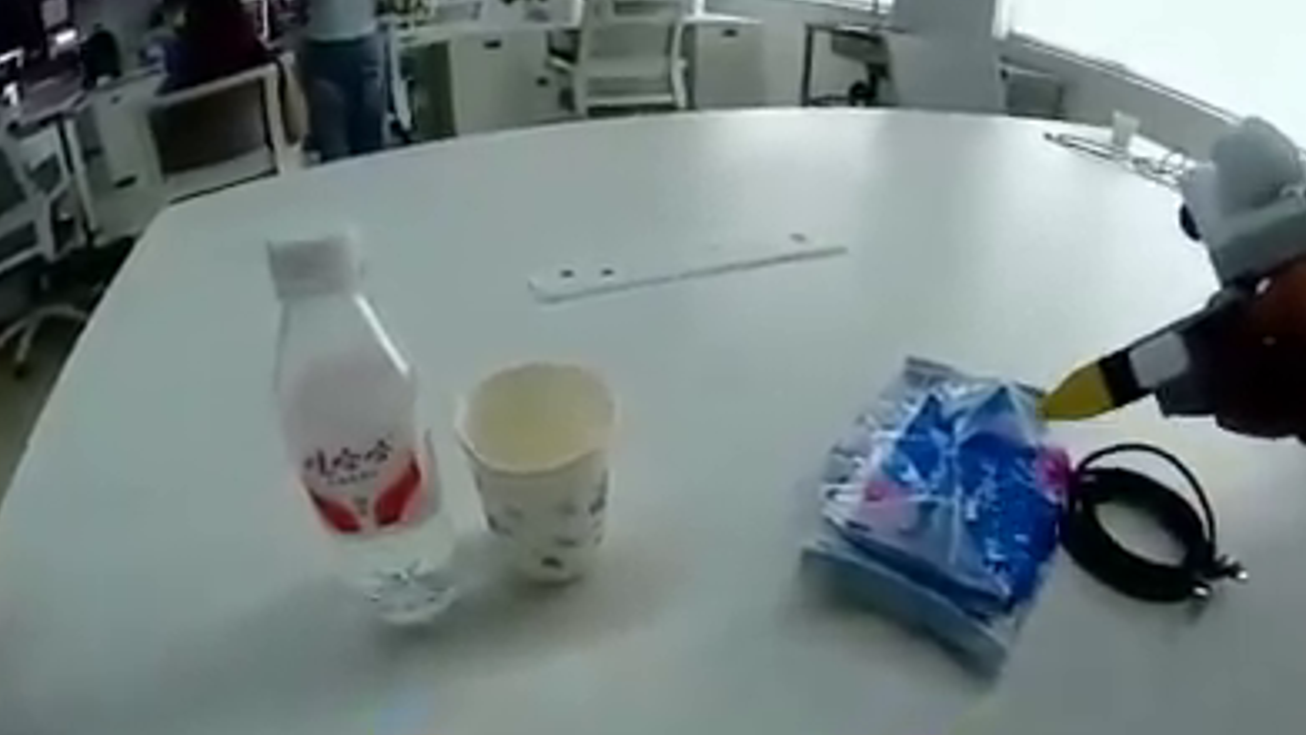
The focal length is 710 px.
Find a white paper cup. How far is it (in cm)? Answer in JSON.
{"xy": [536, 422], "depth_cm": 31.4}
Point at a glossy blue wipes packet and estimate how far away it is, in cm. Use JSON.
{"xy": [943, 486], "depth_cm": 31.8}
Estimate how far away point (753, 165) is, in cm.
85.3
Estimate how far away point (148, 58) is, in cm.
398.4
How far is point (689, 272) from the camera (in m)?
0.57
